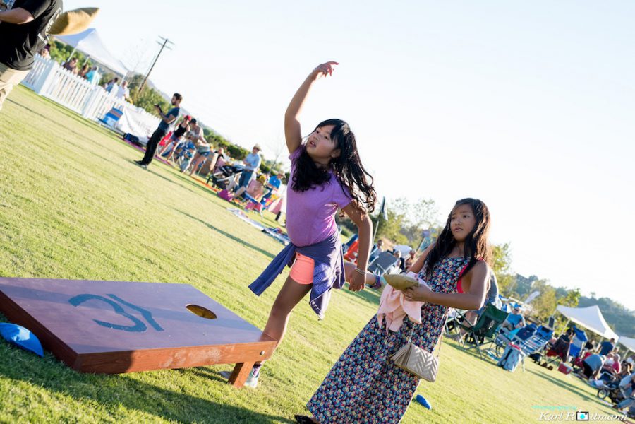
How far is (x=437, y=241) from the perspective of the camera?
150 inches

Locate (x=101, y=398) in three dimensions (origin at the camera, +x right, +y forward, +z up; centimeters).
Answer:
(-103, 251, -89)

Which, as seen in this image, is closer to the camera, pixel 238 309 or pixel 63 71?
pixel 238 309

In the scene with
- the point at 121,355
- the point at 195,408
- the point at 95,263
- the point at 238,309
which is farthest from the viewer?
the point at 238,309

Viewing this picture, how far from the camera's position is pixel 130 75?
52.1 m

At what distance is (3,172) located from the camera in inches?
230

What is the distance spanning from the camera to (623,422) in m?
12.6

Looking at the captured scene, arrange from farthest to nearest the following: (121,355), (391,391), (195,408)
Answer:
(391,391) > (195,408) > (121,355)

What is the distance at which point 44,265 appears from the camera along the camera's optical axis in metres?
3.88

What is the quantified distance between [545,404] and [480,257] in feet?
26.5

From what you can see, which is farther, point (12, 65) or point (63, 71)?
point (63, 71)

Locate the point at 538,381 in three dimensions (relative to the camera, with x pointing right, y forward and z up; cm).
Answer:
(562, 1337, -431)

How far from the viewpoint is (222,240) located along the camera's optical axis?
30.4 feet

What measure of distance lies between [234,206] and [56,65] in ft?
30.8

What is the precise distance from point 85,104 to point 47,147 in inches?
524

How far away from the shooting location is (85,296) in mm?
2900

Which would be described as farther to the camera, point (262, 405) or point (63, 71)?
point (63, 71)

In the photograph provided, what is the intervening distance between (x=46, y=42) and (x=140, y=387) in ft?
12.6

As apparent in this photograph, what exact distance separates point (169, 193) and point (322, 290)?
28.3 ft

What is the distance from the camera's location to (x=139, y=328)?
2799 mm

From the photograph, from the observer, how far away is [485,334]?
13.3 m

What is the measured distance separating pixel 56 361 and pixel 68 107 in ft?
66.7

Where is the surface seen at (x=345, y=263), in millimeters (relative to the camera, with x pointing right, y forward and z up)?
(208, 3928, -387)
